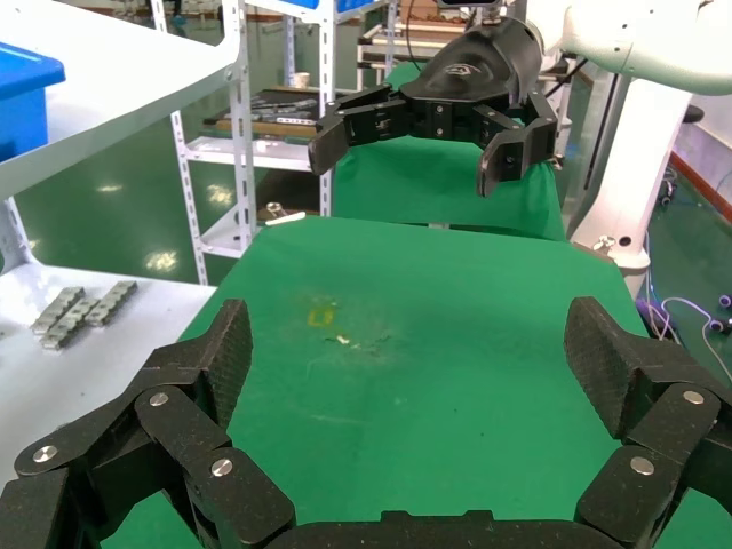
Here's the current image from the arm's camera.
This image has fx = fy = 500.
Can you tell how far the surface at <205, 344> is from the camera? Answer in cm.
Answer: 13.0
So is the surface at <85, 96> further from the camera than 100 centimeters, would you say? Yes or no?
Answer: No
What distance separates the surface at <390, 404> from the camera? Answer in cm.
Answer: 55.3
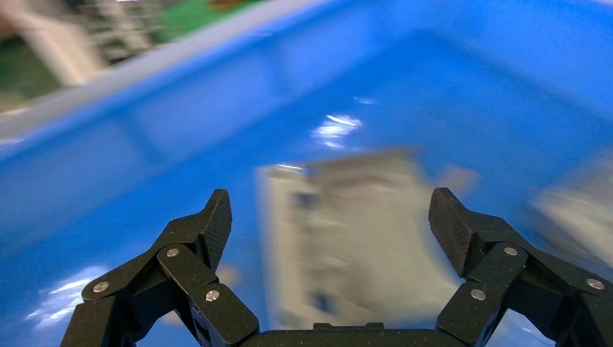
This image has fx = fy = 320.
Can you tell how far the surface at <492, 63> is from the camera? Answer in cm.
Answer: 32.3
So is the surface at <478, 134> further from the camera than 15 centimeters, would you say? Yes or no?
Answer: Yes
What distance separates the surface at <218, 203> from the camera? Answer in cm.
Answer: 14.1
